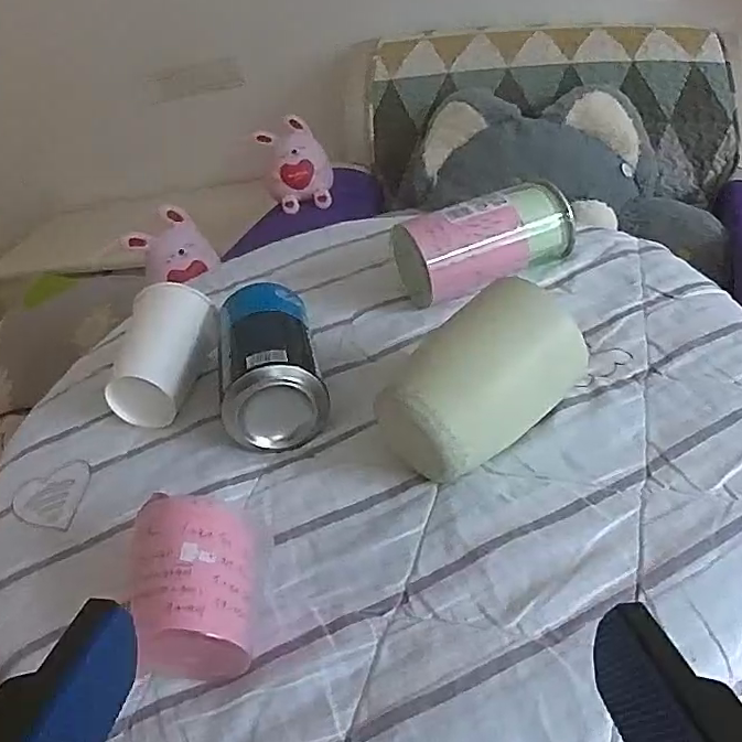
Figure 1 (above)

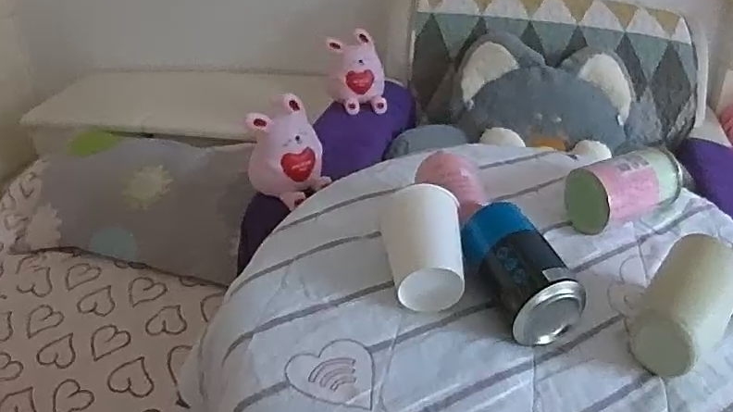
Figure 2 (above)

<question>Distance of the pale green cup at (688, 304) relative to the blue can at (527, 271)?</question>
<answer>12.7 cm.</answer>
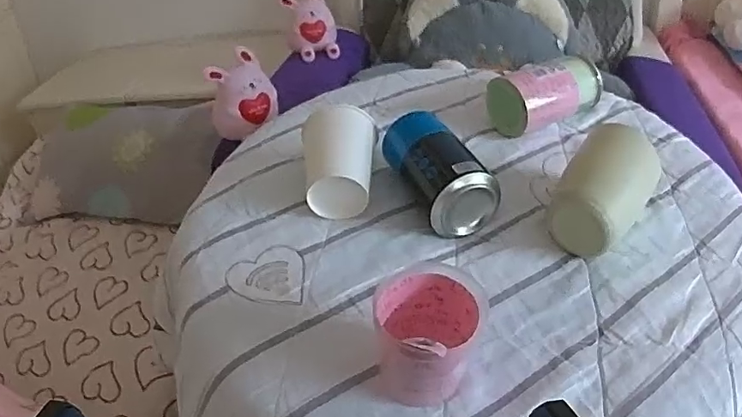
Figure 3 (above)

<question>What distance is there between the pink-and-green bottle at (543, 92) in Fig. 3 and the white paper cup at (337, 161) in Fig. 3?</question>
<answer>23.8 cm.</answer>
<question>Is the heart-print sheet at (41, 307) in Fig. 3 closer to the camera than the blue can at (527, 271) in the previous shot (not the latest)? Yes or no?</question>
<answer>No.</answer>
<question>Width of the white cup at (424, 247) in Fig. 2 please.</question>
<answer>6.0 cm.</answer>
